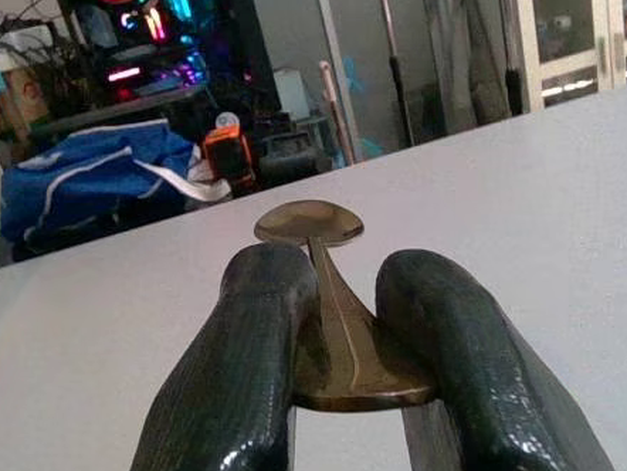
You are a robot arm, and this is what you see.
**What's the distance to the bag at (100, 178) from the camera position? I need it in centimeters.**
83.9 cm

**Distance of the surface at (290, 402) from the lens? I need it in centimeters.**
6.6 cm

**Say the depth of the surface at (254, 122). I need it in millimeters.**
1137 mm

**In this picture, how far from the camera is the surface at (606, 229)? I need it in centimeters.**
46.6 cm

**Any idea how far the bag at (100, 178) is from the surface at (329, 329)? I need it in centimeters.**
81.6 cm

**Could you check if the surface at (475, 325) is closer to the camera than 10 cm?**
yes

